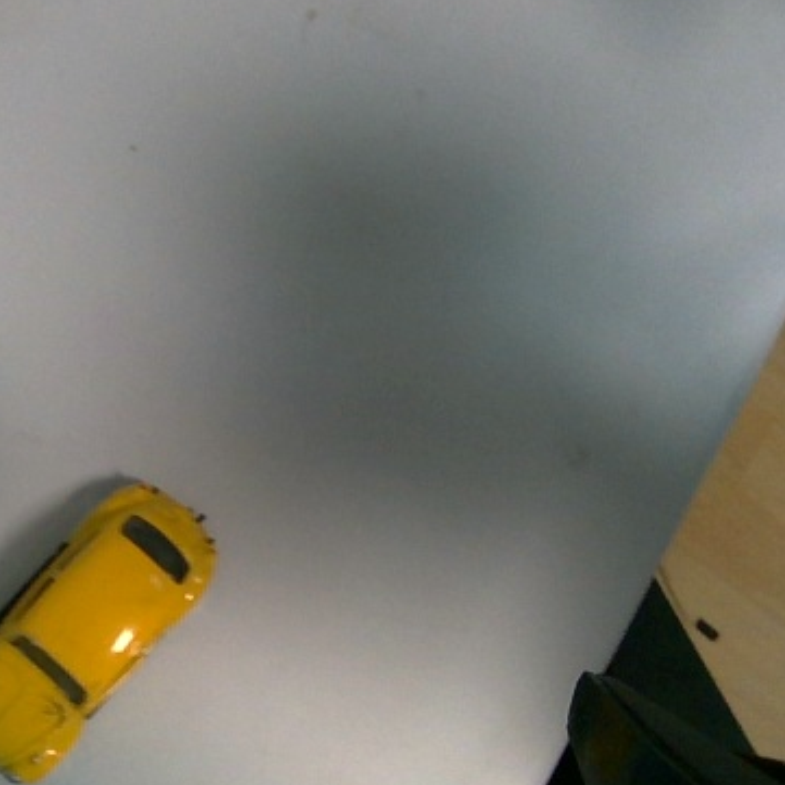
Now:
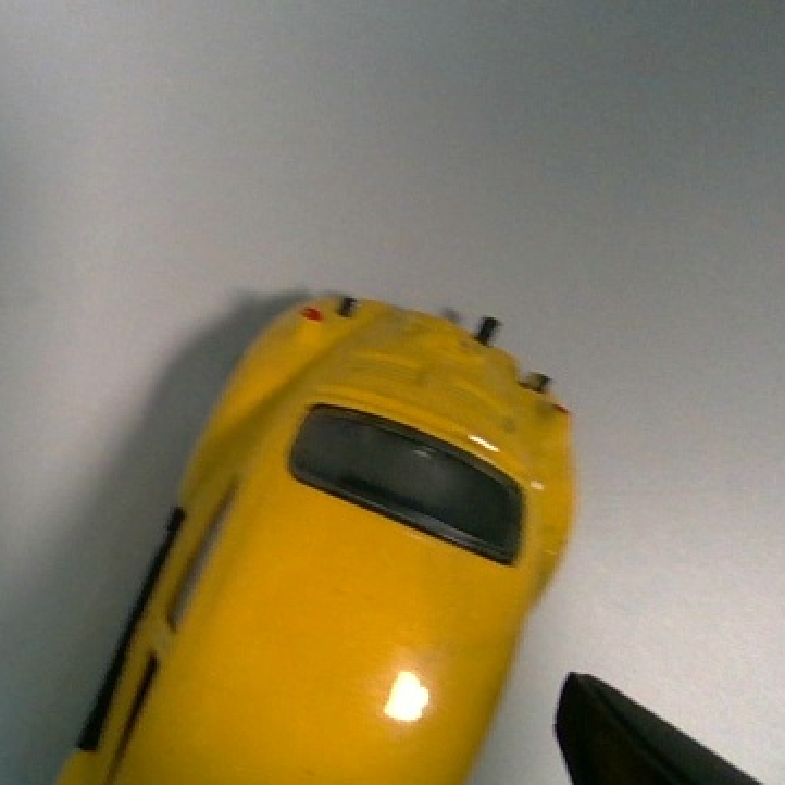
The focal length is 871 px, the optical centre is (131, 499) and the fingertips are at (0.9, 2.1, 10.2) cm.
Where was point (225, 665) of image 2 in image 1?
[80, 586]
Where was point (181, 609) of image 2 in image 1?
[66, 565]
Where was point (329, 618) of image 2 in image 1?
[118, 583]
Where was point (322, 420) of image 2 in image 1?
[135, 521]
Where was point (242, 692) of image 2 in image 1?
[81, 597]
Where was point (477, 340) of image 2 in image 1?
[196, 520]
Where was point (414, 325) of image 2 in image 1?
[175, 505]
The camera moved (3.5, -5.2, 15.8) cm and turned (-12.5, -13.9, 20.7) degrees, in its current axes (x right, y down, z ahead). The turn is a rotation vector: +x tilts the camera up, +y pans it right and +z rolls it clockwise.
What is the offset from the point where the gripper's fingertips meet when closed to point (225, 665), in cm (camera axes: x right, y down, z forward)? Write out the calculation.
In image 1: (80, 586)
Lens distortion: small
Corrected for the turn = (80, 586) rotated by (12.5, 13.9, -20.7) degrees = (290, 372)
Disparity in y = 372 - 665 = -293 px
Pixels from centre = 372 - 499 = -127 px
Depth = (focal length · move down - pixels from centre · move ahead) / disparity = (871 · (-5.2) - (-127) · 15.8) / (-293) = (-4529.2 - (-2006.6)) / (-293) = -2522.6 / (-293) = 8.6 cm
Right of the camera = (x - centre x) · depth / focal length = (225 - 131) · 8.6 / 871 = 0.9 cm
Down from the camera = (y - centre y) · depth / focal length = (665 - 499) · 8.6 / 871 = 1.6 cm
Offset = (right, down, depth) - fingertips = (0.9, 1.6, 8.6) - (0.9, 2.1, 10.2) = (0.0, -0.5, -1.6) cm
If I closed now, would that point be between the fingertips? maybe
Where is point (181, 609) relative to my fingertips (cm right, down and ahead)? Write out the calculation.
In image 1: (66, 565)
Lens distortion: small
Corrected for the turn = (66, 565) rotated by (12.5, 13.9, -20.7) degrees = (269, 357)
Disparity in y = 357 - 609 = -252 px
Pixels from centre = 357 - 499 = -142 px
Depth = (focal length · move down - pixels from centre · move ahead) / disparity = (871 · (-5.2) - (-142) · 15.8) / (-252) = (-4529.2 - (-2243.6)) / (-252) = -2285.6 / (-252) = 9.1 cm
Right of the camera = (x - centre x) · depth / focal length = (181 - 131) · 9.1 / 871 = 0.5 cm
Down from the camera = (y - centre y) · depth / focal length = (609 - 499) · 9.1 / 871 = 1.1 cm
Offset = (right, down, depth) - fingertips = (0.5, 1.1, 9.1) - (0.9, 2.1, 10.2) = (-0.4, -1.0, -1.1) cm
If I closed now, would that point be between the fingertips? maybe
